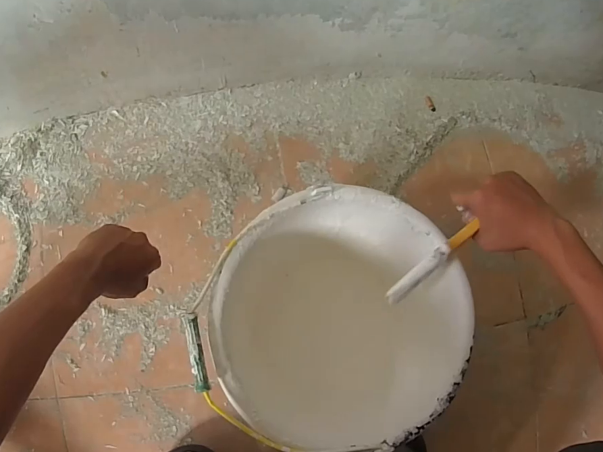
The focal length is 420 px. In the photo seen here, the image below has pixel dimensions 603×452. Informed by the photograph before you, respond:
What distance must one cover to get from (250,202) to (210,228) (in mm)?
72

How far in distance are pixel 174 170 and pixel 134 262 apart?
24.8 centimetres

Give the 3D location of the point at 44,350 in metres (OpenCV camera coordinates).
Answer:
(-0.203, 0.095, 0.272)

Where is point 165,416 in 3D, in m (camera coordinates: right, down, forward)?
(-0.194, 0.274, 0.530)

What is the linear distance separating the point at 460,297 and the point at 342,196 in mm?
176

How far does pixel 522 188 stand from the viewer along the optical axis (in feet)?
1.288

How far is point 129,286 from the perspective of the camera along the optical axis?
0.424 meters

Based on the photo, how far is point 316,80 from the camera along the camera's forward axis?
27.86 inches

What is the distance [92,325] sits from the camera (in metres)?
0.549

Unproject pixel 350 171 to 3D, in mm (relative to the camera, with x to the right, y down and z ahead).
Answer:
(81, -91, 676)

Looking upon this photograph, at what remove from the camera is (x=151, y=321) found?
0.564 m

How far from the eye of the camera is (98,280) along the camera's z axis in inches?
14.31

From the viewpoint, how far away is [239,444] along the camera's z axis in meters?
0.535

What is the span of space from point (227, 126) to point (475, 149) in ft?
1.483

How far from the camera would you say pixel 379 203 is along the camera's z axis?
1.492 ft

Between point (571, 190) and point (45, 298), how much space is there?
93.0cm

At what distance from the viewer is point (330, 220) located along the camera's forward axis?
1.625 ft

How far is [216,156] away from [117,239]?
0.910 feet
